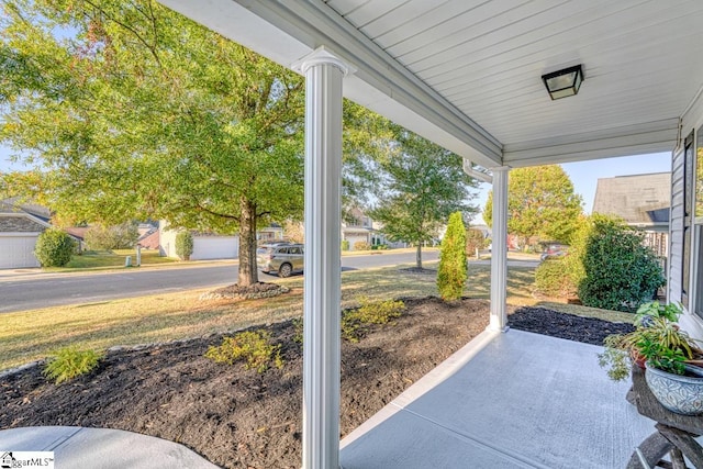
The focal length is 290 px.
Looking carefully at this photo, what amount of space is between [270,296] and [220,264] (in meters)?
5.05

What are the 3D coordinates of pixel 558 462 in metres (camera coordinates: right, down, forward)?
(1.32, 1.45, 1.83)

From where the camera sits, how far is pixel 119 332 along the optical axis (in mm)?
4035

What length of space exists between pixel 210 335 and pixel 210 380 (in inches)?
57.3

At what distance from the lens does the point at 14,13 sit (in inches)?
121

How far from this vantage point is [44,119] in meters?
3.30

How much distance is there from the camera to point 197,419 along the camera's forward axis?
207 centimetres

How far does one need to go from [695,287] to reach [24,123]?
22.2 ft

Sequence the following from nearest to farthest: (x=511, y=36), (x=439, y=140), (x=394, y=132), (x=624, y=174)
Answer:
(x=511, y=36), (x=439, y=140), (x=394, y=132), (x=624, y=174)

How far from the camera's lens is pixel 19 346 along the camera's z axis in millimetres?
3387

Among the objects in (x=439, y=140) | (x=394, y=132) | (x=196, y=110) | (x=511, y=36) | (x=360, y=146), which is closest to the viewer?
(x=511, y=36)

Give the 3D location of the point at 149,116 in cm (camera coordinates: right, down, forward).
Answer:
(-251, -146, 358)

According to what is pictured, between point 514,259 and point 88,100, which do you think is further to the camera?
point 514,259

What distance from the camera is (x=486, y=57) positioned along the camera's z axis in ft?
6.17

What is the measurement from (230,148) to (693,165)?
16.5 feet

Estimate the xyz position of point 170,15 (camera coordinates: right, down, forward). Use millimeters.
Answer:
(-2392, -2894, 3801)

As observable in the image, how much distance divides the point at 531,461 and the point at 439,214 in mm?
8489

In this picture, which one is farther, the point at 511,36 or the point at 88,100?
the point at 88,100

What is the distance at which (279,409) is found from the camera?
2219mm

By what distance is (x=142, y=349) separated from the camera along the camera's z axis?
3.30 meters

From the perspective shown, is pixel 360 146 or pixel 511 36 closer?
pixel 511 36

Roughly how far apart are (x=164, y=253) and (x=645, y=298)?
1360 centimetres

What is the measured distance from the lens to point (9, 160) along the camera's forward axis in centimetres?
335
